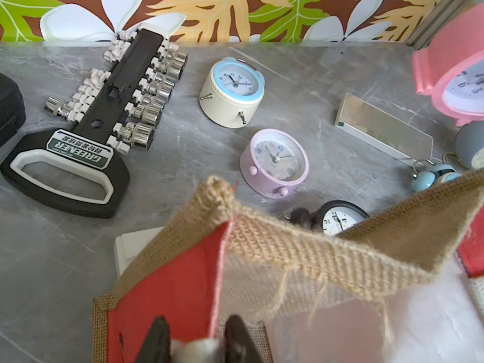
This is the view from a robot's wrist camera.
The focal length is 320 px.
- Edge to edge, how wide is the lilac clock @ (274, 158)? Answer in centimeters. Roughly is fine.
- Approximately 8 cm.
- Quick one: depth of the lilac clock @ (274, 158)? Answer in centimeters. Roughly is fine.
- 42 cm from the camera.
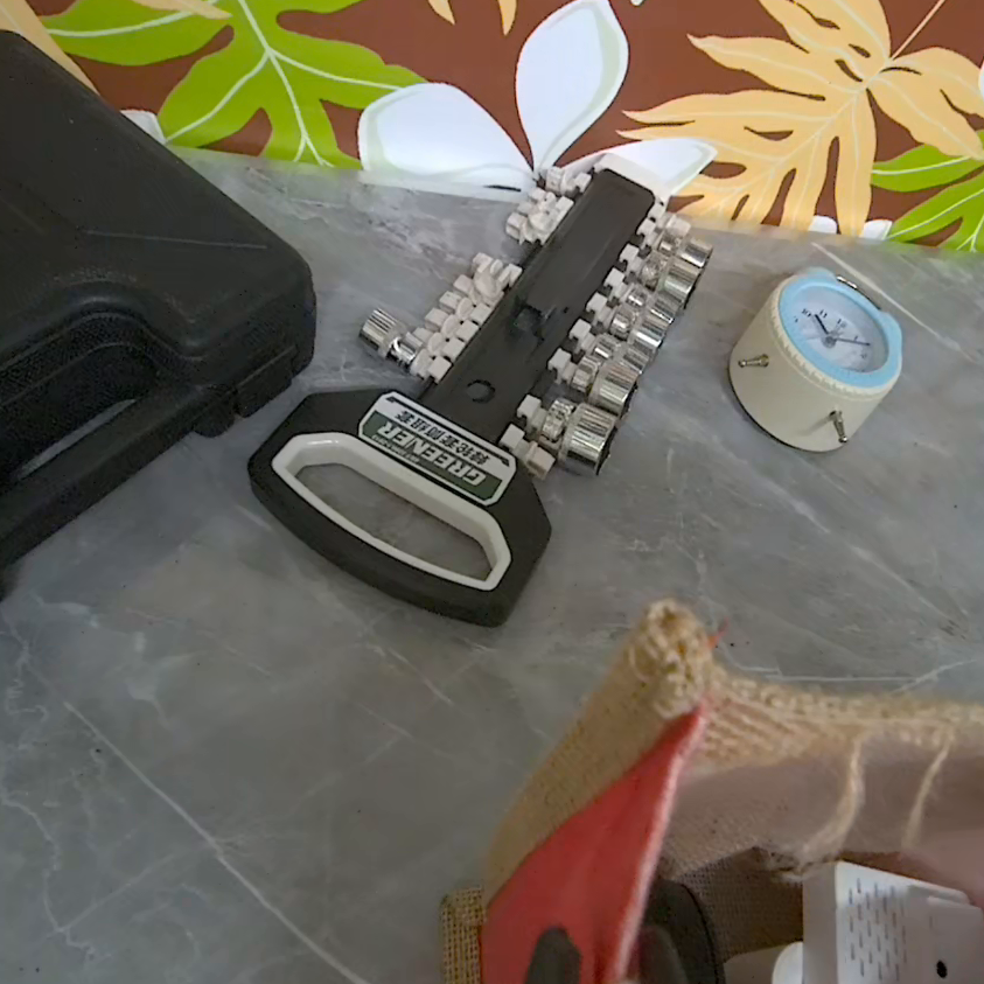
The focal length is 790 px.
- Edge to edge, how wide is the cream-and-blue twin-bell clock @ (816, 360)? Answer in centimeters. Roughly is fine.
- Approximately 8 cm.
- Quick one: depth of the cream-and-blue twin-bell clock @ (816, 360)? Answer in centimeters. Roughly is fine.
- 41 cm from the camera.
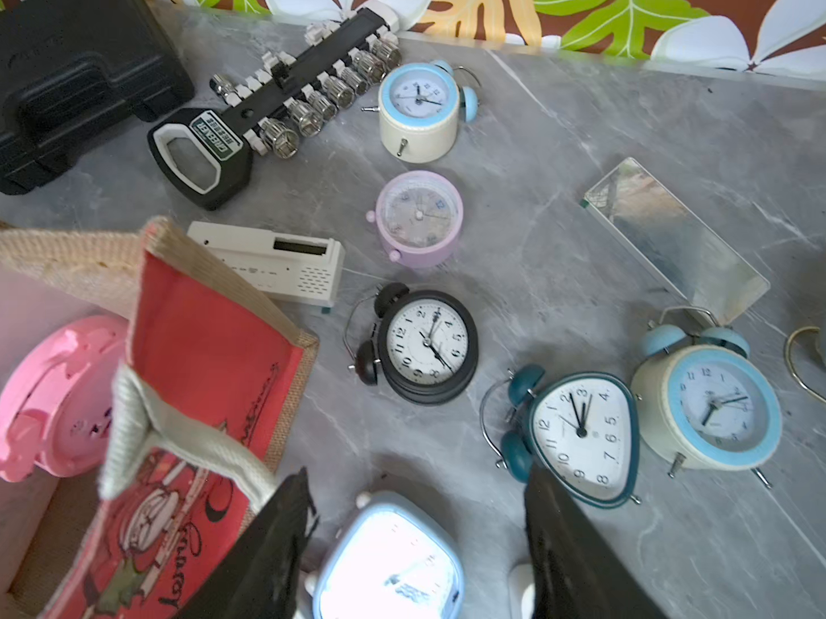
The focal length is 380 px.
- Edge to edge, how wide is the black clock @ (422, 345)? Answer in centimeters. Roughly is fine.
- Approximately 9 cm.
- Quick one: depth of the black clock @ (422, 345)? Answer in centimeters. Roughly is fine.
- 32 cm from the camera.
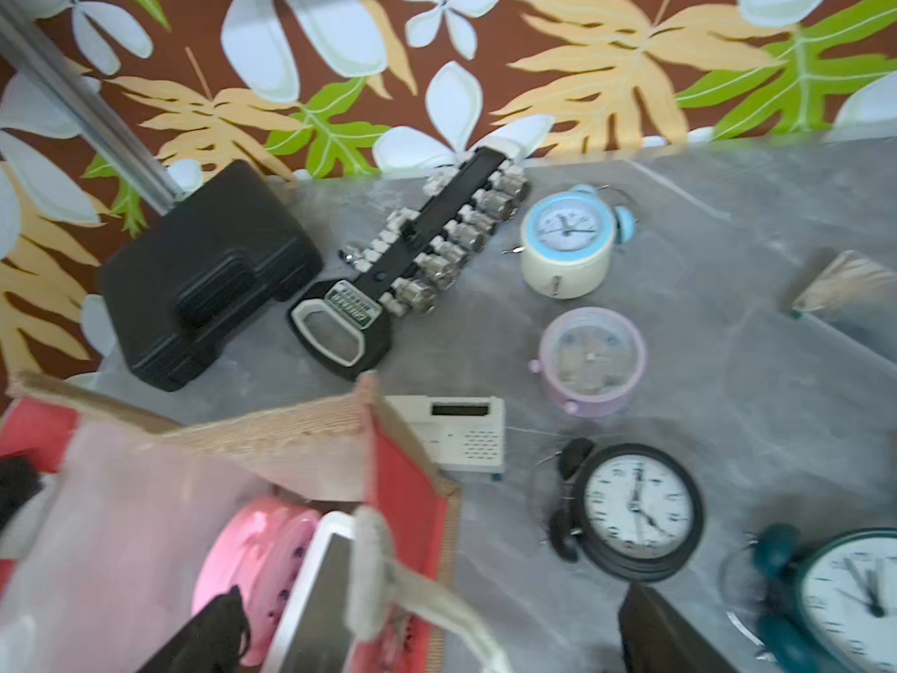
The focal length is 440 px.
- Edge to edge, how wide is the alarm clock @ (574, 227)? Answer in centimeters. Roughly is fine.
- Approximately 9 cm.
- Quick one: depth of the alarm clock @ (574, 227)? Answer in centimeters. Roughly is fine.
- 41 cm from the camera.
